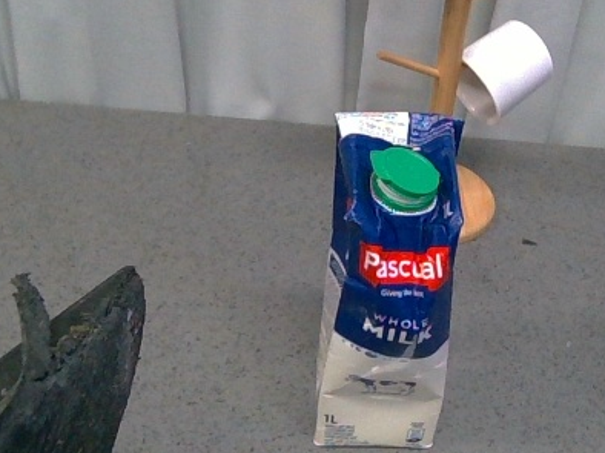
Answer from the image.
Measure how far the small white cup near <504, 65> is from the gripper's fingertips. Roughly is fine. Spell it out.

forty-four centimetres

